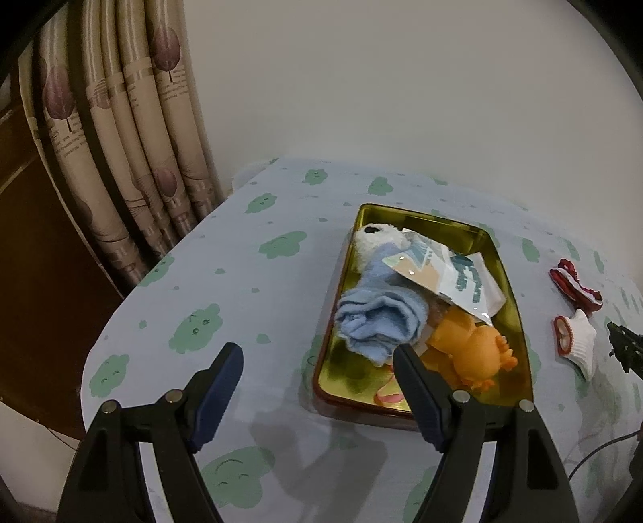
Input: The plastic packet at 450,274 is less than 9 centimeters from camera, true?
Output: nope
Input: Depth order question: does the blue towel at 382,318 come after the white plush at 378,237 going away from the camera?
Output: nope
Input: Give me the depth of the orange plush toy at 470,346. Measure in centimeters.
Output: 16.7 centimeters
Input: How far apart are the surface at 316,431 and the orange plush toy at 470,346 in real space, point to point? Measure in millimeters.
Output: 139 millimeters
